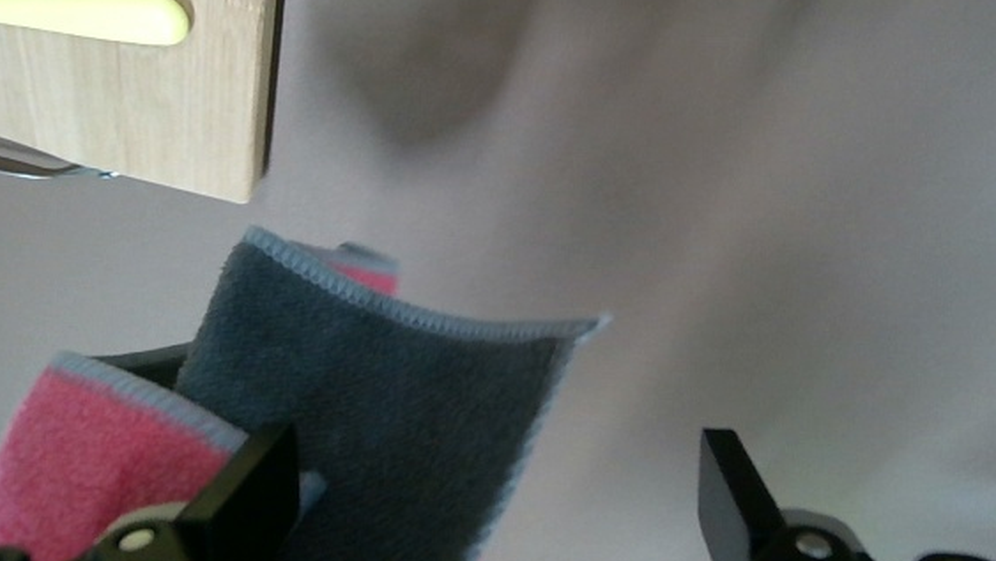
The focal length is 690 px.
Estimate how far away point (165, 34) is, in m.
0.26
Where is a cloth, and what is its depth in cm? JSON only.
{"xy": [416, 406], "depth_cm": 15.5}
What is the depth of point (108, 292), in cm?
37.5
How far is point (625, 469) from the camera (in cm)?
47.5
